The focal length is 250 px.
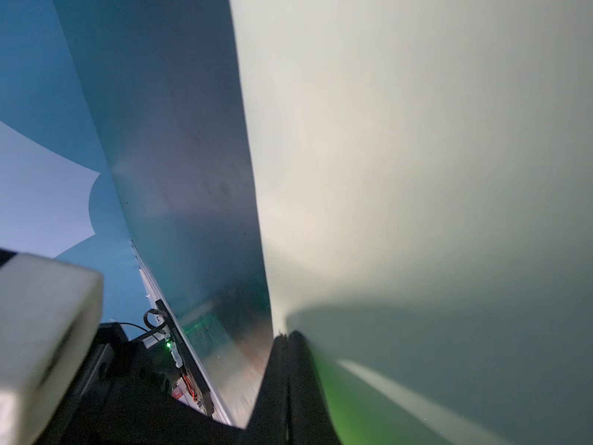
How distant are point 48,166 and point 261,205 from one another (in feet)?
1.830

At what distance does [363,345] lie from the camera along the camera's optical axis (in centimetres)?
6.9

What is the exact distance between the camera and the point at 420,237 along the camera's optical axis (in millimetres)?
46

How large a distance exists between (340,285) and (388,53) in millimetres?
50

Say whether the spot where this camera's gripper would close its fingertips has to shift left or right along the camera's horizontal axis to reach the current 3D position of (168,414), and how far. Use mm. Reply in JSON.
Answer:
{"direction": "left", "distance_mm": 44}

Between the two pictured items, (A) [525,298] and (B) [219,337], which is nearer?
(A) [525,298]

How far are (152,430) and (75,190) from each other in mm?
540

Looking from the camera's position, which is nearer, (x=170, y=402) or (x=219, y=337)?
(x=170, y=402)

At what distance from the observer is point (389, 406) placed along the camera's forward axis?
0.228ft

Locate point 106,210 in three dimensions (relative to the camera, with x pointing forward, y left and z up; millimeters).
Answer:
(507, 406, 25)

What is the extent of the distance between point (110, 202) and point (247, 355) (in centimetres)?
52.1

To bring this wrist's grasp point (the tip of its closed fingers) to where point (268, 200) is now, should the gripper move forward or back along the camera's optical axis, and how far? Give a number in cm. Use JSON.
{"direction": "back", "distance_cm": 1.8}

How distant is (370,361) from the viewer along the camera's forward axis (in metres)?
0.069

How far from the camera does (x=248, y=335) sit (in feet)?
0.455

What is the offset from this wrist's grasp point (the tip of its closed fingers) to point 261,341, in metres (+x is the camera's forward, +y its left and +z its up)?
(0.030, 0.011, -0.010)

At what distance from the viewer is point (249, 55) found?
56 millimetres

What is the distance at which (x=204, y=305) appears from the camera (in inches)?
7.72

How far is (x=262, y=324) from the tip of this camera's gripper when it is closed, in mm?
22

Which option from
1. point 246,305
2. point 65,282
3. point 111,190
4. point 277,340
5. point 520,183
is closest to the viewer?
point 520,183

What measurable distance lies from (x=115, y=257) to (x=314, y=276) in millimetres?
649

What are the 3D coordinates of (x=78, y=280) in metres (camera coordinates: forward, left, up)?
(0.061, 0.056, -0.014)

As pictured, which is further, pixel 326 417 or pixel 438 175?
pixel 326 417

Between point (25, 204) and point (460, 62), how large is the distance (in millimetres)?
640

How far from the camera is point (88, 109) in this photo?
417mm

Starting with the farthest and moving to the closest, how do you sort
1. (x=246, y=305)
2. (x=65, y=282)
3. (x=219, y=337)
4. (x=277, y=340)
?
1. (x=219, y=337)
2. (x=246, y=305)
3. (x=277, y=340)
4. (x=65, y=282)

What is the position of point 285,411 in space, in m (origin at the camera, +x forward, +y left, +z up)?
(0.068, 0.003, -0.046)

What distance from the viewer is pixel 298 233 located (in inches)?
2.87
